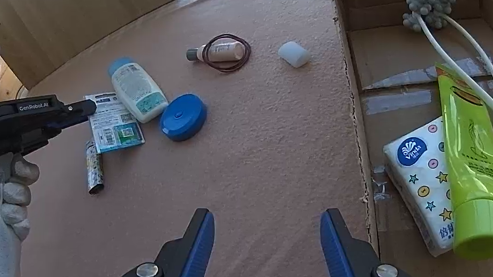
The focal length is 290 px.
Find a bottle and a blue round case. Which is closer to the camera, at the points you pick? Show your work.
Bottle: pixel (136, 91), depth: about 30.6 cm
Blue round case: pixel (183, 117), depth: about 27.3 cm
Compare the depths: 27.3 < 30.6
Answer: blue round case
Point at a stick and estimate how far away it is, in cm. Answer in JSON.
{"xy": [95, 166], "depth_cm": 29.6}
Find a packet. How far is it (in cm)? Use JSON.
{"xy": [115, 128], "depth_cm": 29.5}
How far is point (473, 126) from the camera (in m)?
0.146
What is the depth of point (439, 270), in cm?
14.4
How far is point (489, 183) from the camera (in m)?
0.110
